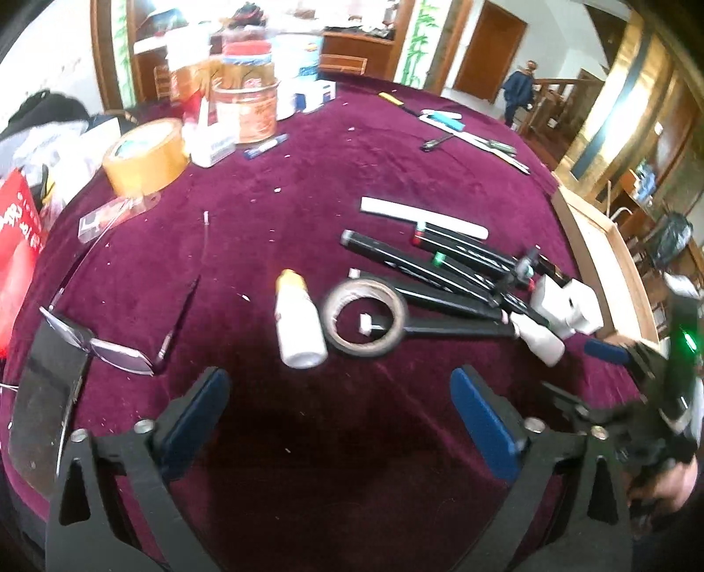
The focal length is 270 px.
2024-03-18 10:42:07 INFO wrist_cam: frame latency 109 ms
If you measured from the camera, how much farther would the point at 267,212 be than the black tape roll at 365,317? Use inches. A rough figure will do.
2 in behind.
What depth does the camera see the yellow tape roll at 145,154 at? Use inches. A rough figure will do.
Maybe 8 in.
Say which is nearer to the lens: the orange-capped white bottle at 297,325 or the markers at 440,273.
Closer: the orange-capped white bottle
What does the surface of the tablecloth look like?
It looks like soft, velvety fabric with creases and small pale specks scattered over it.
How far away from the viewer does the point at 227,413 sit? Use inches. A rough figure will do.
The depth is 6 in.
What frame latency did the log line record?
The log line recorded a frame latency of 109 ms.
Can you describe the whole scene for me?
A cluttered table covered in a deep purple cloth fills most of the view, with stationery and containers spread over it. Two dark gripper fingers with blue pads reach in from the bottom edge. Behind the table is an indoor space with wooden doors, a stair railing and a person in dark clothing.
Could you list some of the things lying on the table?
There are glasses, a phone, rolls of tape, a small white bottle, several dark markers and a shallow open box.
